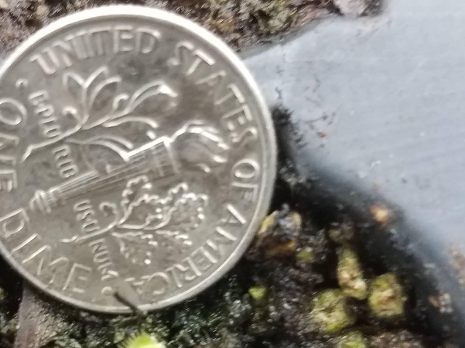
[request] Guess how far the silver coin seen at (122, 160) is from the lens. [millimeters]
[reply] I'd estimate 63mm.
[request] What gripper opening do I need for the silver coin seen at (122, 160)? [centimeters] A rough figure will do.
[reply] Somewhere near 2cm.
